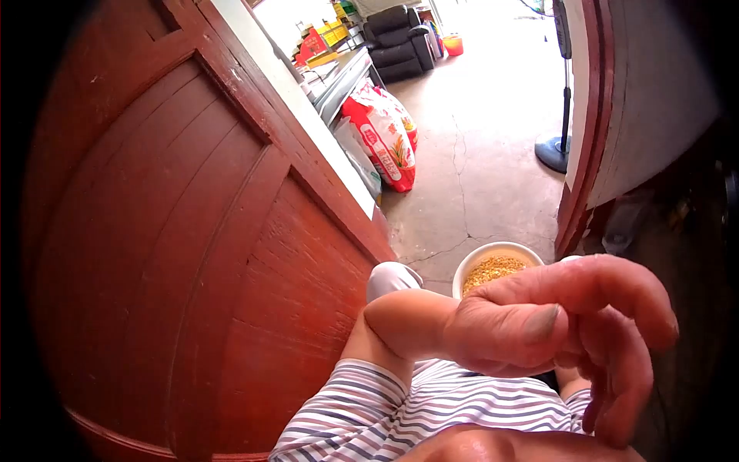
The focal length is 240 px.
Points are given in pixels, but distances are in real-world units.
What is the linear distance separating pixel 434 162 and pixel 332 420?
1431 millimetres

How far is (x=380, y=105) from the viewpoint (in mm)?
1107

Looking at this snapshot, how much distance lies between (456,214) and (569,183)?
60.6cm

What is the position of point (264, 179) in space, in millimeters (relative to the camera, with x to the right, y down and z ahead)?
(-229, -102, 415)

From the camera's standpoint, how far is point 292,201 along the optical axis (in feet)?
1.636

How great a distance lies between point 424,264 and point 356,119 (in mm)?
771

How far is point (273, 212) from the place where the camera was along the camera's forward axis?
444 mm

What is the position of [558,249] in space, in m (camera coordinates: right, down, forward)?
(0.752, 0.077, 0.799)

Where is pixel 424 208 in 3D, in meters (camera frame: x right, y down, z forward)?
(0.236, -0.129, 1.279)

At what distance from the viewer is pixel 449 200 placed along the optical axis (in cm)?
124.1

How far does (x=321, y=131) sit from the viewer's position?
77.8 cm

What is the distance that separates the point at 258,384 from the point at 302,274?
0.872 feet

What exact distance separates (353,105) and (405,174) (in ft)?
1.626

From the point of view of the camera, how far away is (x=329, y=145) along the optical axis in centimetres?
81.7

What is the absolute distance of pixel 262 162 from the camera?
1.354 feet

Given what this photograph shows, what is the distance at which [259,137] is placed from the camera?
1.333 feet

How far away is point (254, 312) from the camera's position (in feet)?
1.200
